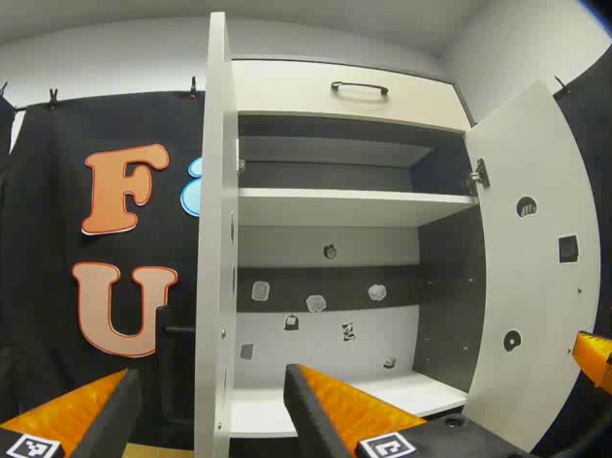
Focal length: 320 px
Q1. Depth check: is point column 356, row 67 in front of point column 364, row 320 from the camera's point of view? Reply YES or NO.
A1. YES

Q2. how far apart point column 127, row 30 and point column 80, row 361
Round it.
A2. approx. 240 centimetres

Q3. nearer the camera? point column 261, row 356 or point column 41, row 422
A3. point column 41, row 422

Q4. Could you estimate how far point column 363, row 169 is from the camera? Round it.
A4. approx. 75 centimetres

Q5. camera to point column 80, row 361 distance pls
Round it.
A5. approx. 67 centimetres

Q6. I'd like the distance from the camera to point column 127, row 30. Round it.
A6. approx. 155 centimetres

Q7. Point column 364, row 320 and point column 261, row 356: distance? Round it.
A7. approx. 26 centimetres

